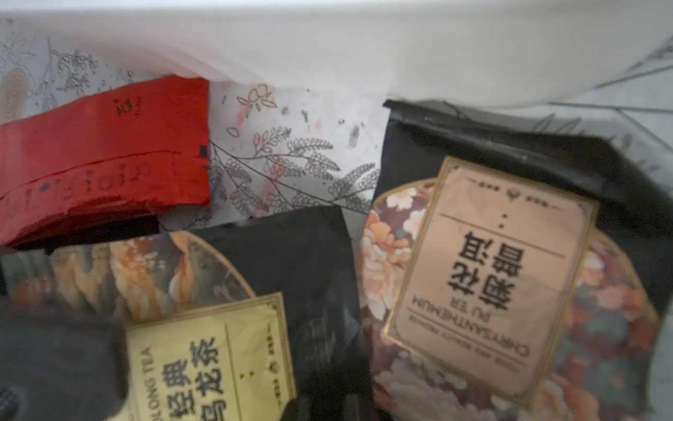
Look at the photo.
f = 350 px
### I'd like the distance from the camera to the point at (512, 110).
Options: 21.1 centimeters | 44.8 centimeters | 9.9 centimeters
9.9 centimeters

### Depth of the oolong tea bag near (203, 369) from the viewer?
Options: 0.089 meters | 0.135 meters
0.089 meters

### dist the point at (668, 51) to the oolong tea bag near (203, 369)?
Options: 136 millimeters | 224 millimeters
136 millimeters

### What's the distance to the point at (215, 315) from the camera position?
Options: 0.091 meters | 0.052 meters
0.091 meters

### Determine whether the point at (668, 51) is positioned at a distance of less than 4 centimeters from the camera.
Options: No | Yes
No

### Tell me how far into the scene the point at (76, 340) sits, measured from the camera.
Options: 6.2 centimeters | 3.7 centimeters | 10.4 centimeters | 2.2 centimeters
6.2 centimeters

